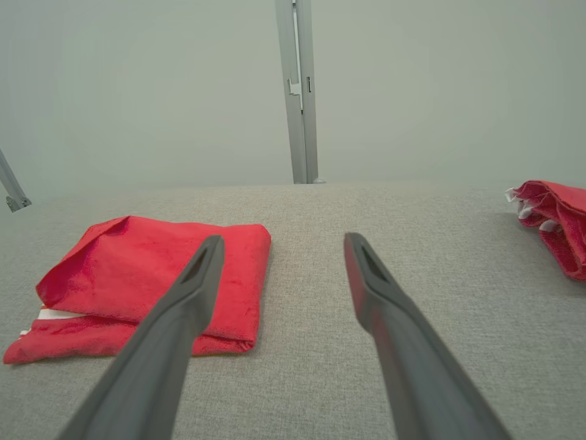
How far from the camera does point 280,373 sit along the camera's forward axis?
21.7 cm

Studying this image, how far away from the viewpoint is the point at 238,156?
32.97 inches

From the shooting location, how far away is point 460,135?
2.456 ft

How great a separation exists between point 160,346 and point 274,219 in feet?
1.095

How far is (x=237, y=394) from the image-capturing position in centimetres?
20.7

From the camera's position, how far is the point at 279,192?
491mm

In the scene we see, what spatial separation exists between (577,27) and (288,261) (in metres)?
0.793

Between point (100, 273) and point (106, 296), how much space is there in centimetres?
2.6

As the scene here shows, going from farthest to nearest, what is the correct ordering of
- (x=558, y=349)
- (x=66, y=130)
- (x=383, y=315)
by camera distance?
(x=66, y=130)
(x=558, y=349)
(x=383, y=315)

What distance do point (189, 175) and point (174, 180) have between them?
0.180 ft

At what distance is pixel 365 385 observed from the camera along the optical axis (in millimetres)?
207

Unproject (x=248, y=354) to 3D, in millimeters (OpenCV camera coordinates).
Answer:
(-35, 104, 230)

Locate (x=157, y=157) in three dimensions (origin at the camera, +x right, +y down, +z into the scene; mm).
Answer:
(-403, -187, 870)

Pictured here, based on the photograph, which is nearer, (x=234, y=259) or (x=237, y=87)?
(x=234, y=259)

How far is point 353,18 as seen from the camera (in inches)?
25.89

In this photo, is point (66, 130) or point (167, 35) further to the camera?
point (66, 130)

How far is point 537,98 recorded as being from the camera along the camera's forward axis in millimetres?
689

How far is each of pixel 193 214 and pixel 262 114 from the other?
17.18 inches

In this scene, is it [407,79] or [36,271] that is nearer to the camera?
[36,271]

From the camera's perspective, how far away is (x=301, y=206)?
42.7 cm

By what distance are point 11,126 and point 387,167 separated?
1.161m

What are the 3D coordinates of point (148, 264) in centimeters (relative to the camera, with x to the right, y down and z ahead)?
(-13.1, 4.0, 26.4)

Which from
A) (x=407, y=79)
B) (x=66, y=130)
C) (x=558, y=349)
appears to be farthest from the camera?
(x=66, y=130)
